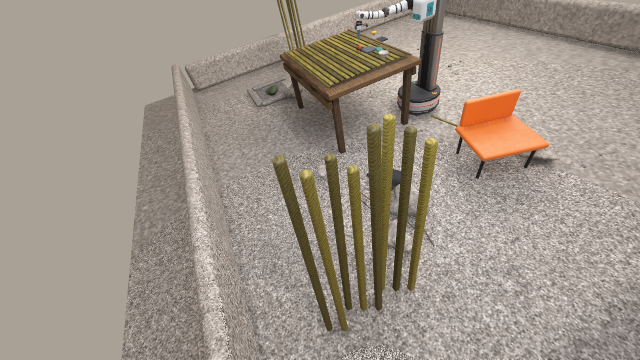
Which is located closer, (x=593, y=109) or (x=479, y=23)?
(x=593, y=109)

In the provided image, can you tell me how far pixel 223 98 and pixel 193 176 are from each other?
2.819 metres

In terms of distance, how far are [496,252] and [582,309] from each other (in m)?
0.516

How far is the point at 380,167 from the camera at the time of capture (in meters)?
0.978

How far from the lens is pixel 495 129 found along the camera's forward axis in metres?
2.336

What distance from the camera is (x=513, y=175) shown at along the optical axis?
2.370 m

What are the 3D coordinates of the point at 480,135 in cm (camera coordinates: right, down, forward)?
(142.9, -39.6, 231.6)

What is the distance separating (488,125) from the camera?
238.9cm

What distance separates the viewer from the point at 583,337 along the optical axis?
1.502m

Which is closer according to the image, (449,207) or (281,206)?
(449,207)

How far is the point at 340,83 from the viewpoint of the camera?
2503 mm

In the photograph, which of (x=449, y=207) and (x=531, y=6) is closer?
(x=449, y=207)

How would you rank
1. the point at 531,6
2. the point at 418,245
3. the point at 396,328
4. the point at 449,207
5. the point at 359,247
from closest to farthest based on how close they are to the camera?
the point at 359,247, the point at 418,245, the point at 396,328, the point at 449,207, the point at 531,6

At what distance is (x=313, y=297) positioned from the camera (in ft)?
6.327

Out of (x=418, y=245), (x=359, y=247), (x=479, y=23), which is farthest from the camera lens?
(x=479, y=23)

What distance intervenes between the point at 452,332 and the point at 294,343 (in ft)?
3.333

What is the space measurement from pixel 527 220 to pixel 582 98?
2012mm

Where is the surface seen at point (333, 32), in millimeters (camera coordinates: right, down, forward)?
(279, -3045, 5373)

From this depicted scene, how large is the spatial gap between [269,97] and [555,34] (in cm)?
454.1

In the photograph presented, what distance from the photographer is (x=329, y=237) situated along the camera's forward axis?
225.9 centimetres

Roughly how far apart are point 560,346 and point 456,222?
925 millimetres

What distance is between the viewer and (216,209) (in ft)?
7.722

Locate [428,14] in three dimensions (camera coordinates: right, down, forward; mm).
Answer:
(1056, -1611, 2534)
